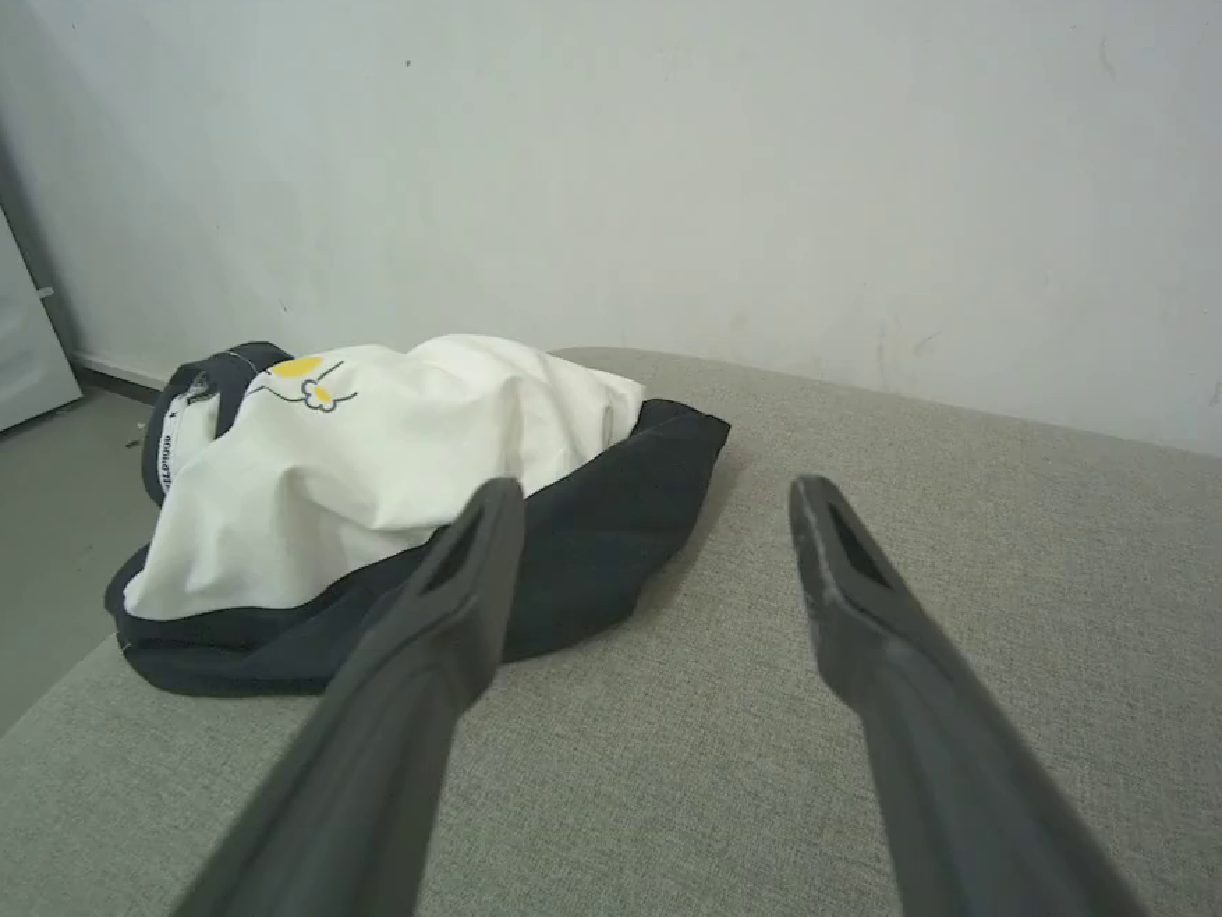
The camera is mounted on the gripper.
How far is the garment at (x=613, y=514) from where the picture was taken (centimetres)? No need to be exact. The depth is 30 centimetres.
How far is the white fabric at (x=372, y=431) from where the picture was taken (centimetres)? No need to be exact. The depth is 32 centimetres.
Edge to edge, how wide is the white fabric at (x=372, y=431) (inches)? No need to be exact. My estimate is 4 inches.
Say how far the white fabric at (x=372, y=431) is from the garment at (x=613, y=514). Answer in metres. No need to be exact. Estimated: 0.12 metres.
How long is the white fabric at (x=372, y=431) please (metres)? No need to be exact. About 0.23 metres, I think.
